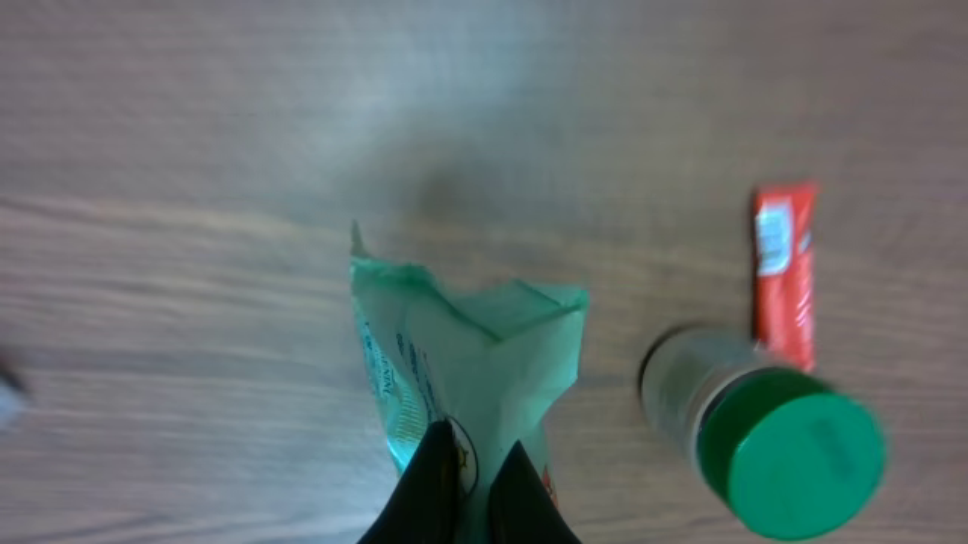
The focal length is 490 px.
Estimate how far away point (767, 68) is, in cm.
22.9
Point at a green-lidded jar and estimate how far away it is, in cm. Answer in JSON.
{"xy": [787, 445], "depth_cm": 18.1}
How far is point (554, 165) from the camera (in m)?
0.230
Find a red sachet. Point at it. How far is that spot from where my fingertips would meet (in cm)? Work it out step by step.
Where the fingertips would meet: pixel (478, 449), depth ≈ 9.5 cm
Red sachet: pixel (784, 272), depth ≈ 24.8 cm
Forward = object depth - fingertip depth = 24.8 - 9.5 = 15.3 cm
Right of the fingertips ≈ 15.5 cm
Down from the fingertips ≈ -3.3 cm
Distance = sqrt(forward^2 + right^2 + down^2) = sqrt(15.3^2 + 15.5^2 + (-3.3)^2) = 22.0 cm
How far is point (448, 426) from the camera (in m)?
0.090
